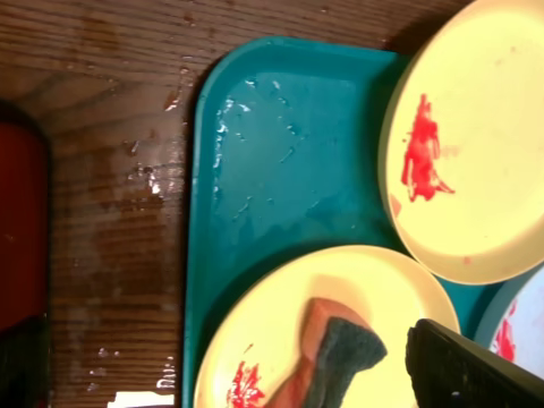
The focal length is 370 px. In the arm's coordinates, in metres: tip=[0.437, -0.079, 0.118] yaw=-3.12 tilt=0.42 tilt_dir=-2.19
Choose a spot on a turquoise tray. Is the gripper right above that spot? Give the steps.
Turquoise tray: at (295, 95)
Going straight down, the gripper lands at: (172, 237)
Offset right in the image ≈ 0.073 m
Offset up in the image ≈ 0.083 m
Image right, in the arm's axes = (cos(yaw), sin(yaw)) = (cos(-3.12), sin(-3.12)) = (-1.000, -0.022)
Image up, in the arm's axes = (-sin(yaw), cos(yaw)) = (0.022, -1.000)
Move = offset right × image right + offset up × image up = 0.073 × (-1.000, -0.022) + 0.083 × (0.022, -1.000) = (-0.071, -0.085) m
Goal = tip + move = (0.437, -0.079) + (-0.071, -0.085) = (0.366, -0.164) m
Length of the move = √((-0.071)² + (-0.085)²) = 0.111 m
Lined up (within 0.02 m)? 0.111 ≥ 0.02, so no
